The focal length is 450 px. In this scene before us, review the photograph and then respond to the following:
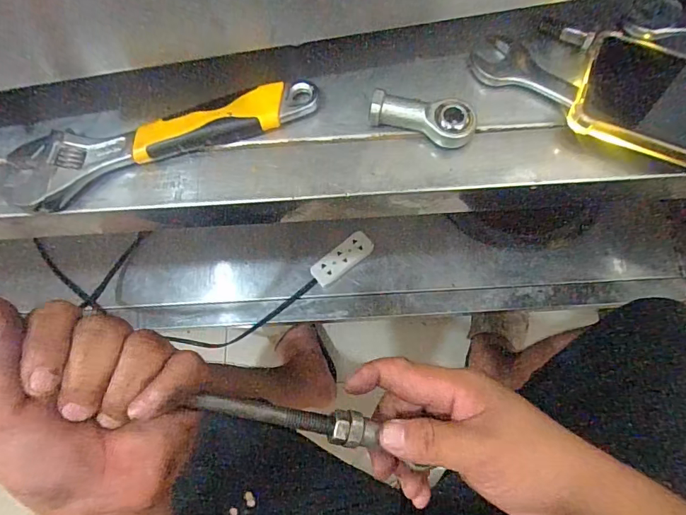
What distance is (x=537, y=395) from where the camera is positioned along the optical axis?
58.1 centimetres

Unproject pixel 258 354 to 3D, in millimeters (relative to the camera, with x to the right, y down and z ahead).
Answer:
(-190, 217, 1013)

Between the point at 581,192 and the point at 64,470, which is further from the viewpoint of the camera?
the point at 581,192

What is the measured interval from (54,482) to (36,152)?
0.623 feet

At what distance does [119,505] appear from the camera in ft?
0.78

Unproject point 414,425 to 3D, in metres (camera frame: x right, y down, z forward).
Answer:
(0.043, 0.101, 0.271)

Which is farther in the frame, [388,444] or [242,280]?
[242,280]

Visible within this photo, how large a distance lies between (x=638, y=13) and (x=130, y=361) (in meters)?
0.38

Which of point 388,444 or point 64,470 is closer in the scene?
point 64,470

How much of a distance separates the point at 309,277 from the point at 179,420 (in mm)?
520

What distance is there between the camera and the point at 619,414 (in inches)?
20.40

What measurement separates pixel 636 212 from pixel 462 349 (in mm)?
442

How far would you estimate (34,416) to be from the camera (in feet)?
0.73

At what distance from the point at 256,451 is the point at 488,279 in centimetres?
50.1

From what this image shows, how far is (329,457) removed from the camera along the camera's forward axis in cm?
45.3

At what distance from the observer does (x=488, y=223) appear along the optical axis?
2.586 ft

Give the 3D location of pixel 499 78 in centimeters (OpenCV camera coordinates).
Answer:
(10.0, -11.4, 28.7)

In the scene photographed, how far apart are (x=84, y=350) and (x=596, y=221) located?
0.79 meters

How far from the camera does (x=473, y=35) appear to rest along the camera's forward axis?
299 mm

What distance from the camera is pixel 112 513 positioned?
238 mm

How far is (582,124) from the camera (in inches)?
10.33

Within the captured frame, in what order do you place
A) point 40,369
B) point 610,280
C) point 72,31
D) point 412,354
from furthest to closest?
point 412,354, point 610,280, point 72,31, point 40,369

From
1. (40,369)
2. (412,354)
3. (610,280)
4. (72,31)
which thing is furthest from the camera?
(412,354)
